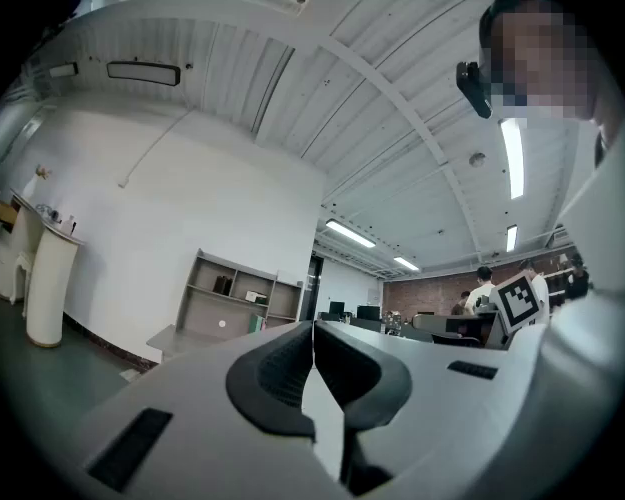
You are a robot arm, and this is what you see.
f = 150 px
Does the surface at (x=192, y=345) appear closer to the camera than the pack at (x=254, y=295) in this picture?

yes

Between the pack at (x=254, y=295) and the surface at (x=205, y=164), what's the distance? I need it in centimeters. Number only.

132.5

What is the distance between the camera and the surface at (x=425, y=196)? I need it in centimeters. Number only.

201.1

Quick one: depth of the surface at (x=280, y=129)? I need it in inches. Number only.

59.8

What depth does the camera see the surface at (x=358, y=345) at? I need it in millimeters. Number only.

71

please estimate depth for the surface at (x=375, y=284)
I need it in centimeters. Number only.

549.6

